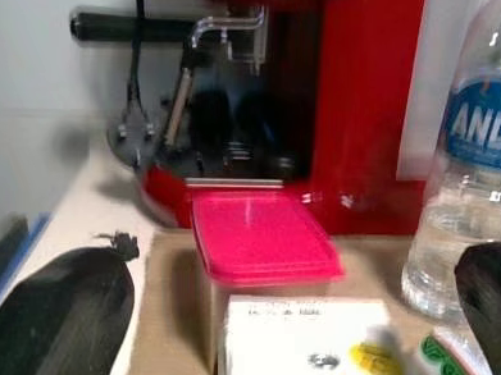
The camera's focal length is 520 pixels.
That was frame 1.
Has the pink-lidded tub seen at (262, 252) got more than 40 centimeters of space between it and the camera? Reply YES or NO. NO.
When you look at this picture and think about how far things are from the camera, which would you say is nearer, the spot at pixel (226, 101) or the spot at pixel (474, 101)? spot at pixel (474, 101)
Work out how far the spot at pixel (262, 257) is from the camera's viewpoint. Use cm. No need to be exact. 24
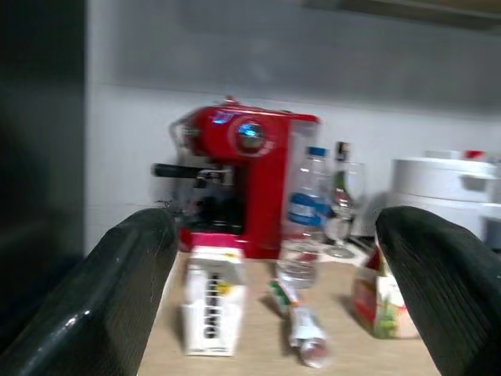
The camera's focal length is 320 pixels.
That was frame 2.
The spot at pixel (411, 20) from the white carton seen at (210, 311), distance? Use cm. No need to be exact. 90
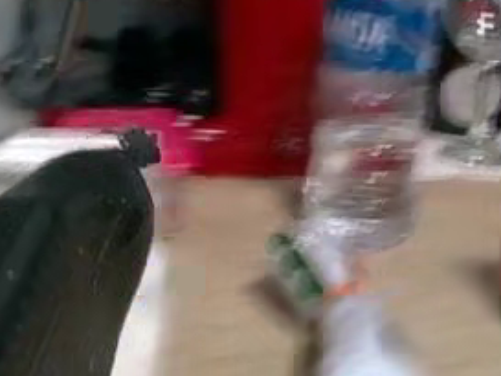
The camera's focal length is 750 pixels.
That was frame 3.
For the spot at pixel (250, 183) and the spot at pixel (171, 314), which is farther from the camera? spot at pixel (250, 183)
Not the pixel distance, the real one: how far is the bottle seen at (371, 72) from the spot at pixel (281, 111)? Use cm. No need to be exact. 14
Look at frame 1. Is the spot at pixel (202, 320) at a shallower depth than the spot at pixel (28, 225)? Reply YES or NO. YES.
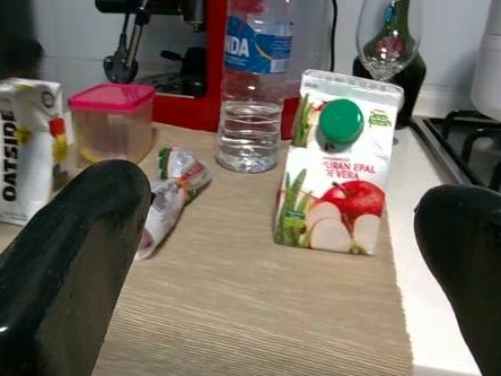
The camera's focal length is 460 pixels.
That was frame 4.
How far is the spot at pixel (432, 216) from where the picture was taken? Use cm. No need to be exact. 10
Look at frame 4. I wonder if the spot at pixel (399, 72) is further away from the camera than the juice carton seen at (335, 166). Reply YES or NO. YES.
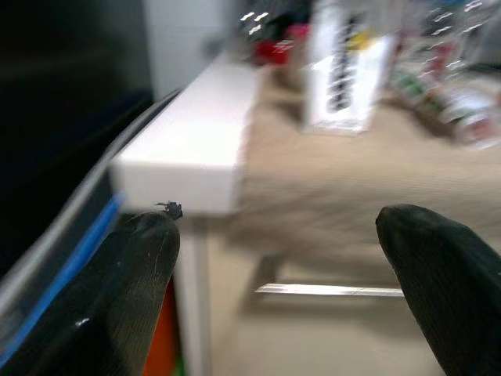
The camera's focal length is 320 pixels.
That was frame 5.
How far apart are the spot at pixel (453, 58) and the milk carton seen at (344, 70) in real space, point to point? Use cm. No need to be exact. 22
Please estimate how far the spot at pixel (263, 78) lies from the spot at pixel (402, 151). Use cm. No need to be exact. 26
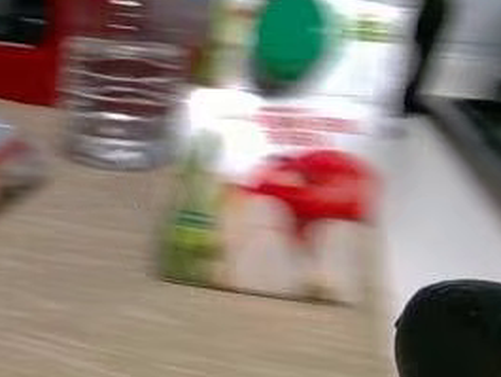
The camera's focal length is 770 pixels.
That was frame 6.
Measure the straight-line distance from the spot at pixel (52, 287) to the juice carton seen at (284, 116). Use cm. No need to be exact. 10
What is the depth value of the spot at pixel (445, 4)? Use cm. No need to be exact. 59
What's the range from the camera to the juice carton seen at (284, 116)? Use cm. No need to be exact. 26
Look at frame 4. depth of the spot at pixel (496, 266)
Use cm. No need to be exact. 8
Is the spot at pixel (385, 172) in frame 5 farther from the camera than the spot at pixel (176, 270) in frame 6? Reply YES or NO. NO.
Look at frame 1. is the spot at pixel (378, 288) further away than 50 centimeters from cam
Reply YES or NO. NO.
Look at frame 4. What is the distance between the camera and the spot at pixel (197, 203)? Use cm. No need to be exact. 37
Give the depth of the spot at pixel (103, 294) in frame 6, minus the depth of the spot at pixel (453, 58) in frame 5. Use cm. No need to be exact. -12
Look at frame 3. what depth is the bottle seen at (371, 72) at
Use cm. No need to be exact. 38
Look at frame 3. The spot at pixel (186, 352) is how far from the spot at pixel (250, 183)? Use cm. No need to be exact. 21
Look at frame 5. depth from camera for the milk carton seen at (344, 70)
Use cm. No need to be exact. 23
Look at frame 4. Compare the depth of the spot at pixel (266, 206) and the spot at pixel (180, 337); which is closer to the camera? spot at pixel (180, 337)
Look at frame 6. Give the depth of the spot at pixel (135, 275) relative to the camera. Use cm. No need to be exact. 26
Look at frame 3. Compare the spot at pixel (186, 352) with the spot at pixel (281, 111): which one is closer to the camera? spot at pixel (186, 352)
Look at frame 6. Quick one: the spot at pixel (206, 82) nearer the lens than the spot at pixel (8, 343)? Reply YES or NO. NO.
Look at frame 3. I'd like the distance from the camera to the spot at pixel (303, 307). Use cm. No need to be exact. 32
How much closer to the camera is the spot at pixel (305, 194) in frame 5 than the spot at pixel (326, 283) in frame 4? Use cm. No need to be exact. 8
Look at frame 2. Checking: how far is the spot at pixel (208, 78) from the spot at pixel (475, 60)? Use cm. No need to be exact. 73
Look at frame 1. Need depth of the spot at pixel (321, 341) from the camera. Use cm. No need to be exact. 14
